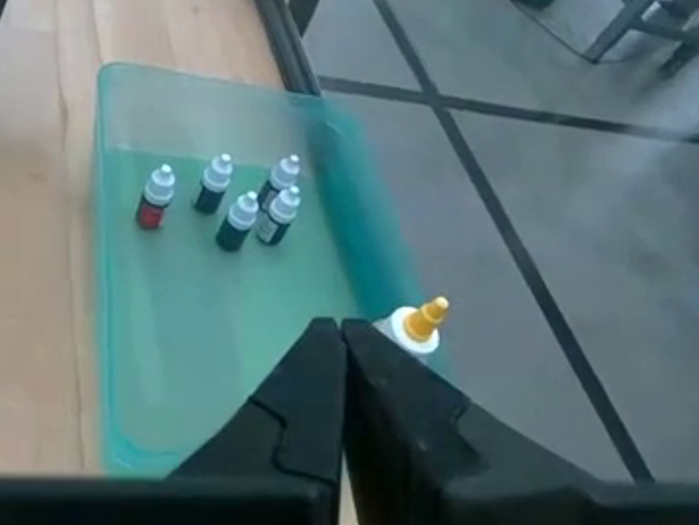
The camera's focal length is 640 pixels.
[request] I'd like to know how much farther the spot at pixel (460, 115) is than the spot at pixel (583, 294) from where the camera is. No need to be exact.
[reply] 0.4 m
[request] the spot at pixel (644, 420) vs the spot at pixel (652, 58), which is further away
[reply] The spot at pixel (652, 58)
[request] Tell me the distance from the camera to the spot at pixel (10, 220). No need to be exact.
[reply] 0.4 m
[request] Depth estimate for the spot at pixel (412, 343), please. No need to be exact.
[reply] 0.3 m
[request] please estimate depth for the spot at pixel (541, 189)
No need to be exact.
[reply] 2.4 m
